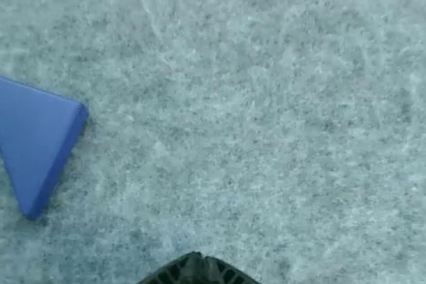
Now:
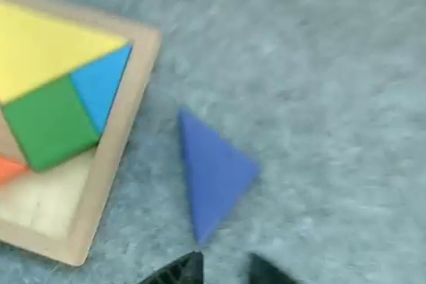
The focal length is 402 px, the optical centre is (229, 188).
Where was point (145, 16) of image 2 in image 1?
out of view
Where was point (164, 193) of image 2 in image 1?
out of view
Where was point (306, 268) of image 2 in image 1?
[177, 207]
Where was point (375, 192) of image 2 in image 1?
[234, 93]
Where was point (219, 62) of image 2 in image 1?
[16, 11]
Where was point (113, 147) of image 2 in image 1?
out of view
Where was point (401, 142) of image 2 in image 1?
[247, 30]
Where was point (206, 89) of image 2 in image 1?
[7, 43]
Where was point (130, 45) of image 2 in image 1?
out of view
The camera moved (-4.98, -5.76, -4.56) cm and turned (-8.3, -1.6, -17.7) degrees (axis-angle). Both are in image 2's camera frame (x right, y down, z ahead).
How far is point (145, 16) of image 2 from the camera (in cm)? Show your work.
Same point in image 1: out of view, so can't triangulate
Depth by eye ≈ 20.8 cm
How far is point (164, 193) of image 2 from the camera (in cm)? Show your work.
Same point in image 1: out of view, so can't triangulate
Depth by eye ≈ 19.9 cm
